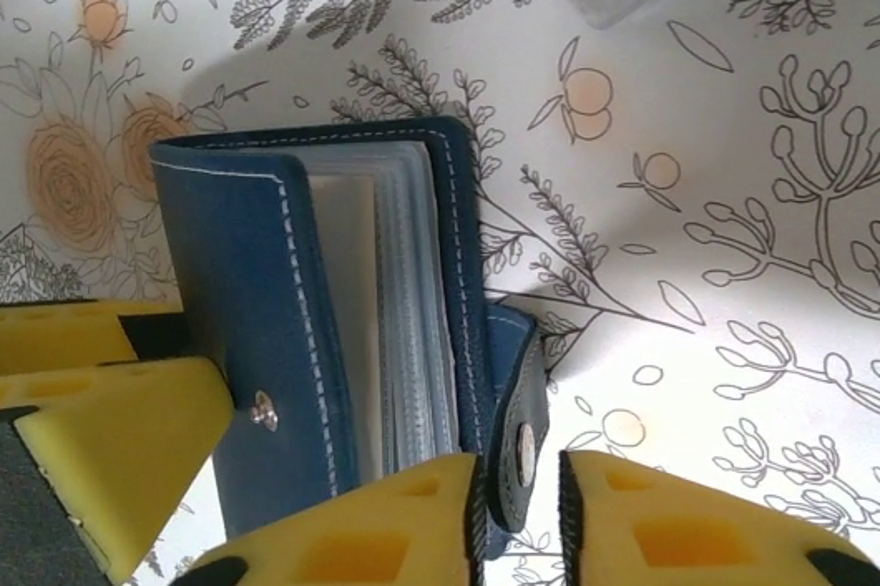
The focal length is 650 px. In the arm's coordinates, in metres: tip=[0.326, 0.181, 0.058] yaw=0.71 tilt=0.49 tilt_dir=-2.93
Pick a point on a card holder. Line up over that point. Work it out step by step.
Card holder: pixel (322, 241)
Where the gripper would land: (612, 362)
Offset right in the image ≈ -0.043 m
Offset up in the image ≈ 0.029 m
Image right, in the arm's axes = (cos(yaw), sin(yaw)) = (cos(0.71), sin(0.71)) = (0.758, 0.652)
Image up, in the arm's axes = (-sin(yaw), cos(yaw)) = (-0.652, 0.758)
Move = offset right × image right + offset up × image up = -0.043 × (0.758, 0.652) + 0.029 × (-0.652, 0.758) = (-0.052, -0.006) m
Goal = tip + move = (0.326, 0.181) + (-0.052, -0.006) = (0.274, 0.175) m
Distance to move = √((-0.052)² + (-0.006)²) = 0.052 m
Already lined up (within 0.02 m)? 0.052 ≥ 0.02, so no
